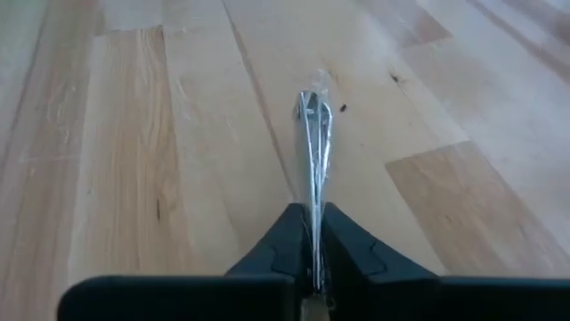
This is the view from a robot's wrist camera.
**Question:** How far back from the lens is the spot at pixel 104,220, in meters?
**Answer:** 0.114 m

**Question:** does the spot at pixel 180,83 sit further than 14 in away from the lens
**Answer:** Nope

